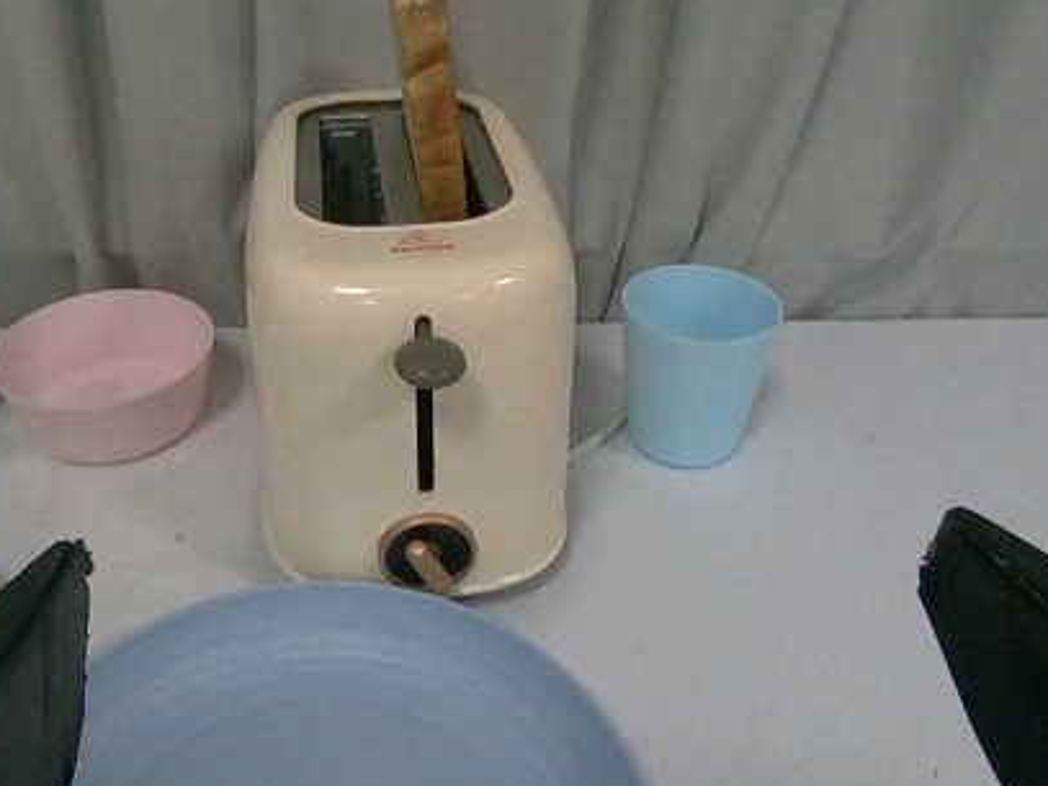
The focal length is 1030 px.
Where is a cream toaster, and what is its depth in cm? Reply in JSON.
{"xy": [413, 341], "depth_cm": 35.4}
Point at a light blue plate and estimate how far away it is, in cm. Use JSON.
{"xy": [320, 753], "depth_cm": 37.1}
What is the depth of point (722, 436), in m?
0.503
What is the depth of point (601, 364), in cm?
59.5
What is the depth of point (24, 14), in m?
0.503
